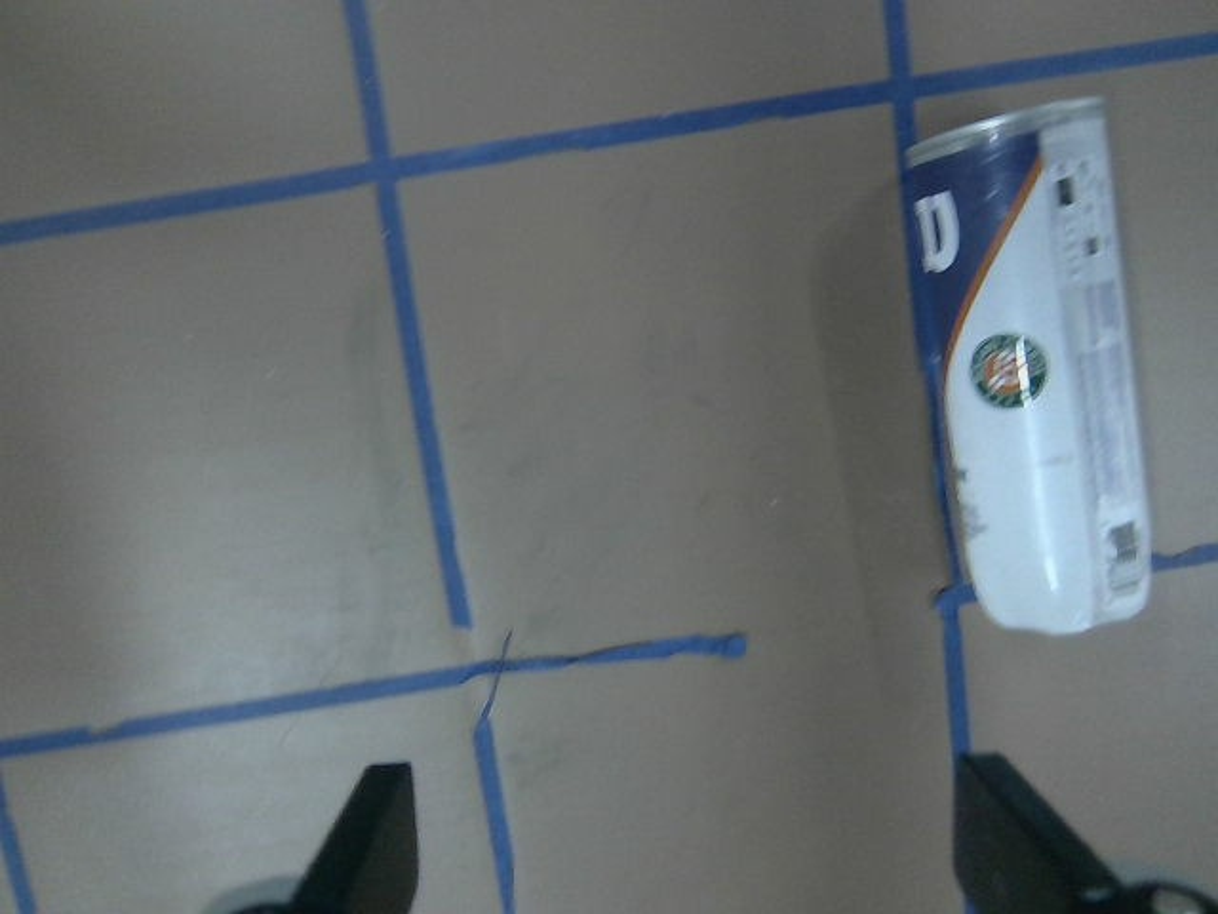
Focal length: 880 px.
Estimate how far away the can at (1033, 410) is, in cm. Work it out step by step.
Actual size ≈ 21.4 cm
Edges: (1001, 117), (1058, 632)
Size in pixels = √((1058 − 1001)² + (632 − 117)²) = 518 px
Depth = focal length × actual size ÷ size in pixels = 880 × 21.4 ÷ 518 = 36.4 cm
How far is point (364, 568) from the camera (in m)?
0.43
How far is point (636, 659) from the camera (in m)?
0.44
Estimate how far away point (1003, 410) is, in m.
0.37
